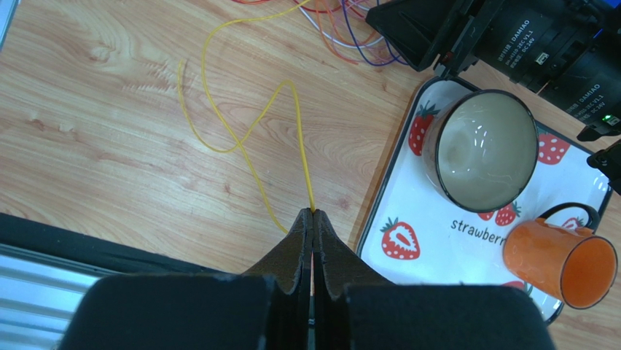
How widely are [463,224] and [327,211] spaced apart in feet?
0.616

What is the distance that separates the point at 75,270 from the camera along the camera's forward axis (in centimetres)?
30.5

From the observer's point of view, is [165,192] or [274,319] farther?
[165,192]

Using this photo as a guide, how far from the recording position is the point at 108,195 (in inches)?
11.95

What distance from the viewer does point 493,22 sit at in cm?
21.7

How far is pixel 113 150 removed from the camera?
29.9 centimetres

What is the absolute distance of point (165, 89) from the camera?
30.3 cm

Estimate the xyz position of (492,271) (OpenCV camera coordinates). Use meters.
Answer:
(0.247, 0.131, 0.436)

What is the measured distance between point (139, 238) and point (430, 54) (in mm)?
321

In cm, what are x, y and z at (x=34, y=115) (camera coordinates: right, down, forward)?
(-25.2, -5.6, 27.9)

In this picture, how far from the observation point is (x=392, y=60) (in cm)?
35.6

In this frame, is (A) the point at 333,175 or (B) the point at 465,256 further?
(B) the point at 465,256

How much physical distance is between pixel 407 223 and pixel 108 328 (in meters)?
0.387

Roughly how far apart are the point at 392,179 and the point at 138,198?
275 mm

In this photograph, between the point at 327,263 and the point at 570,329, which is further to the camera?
the point at 570,329

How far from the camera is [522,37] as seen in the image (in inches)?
8.31

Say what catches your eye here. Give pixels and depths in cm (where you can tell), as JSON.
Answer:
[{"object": "table", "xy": [109, 146], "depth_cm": 29.7}, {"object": "tray", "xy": [401, 186], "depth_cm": 37.9}, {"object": "yellow wire", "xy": [305, 161]}, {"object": "bowl", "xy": [481, 149], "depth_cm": 37.4}, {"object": "orange mug", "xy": [560, 261], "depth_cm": 35.6}]

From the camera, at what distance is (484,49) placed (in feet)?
0.762
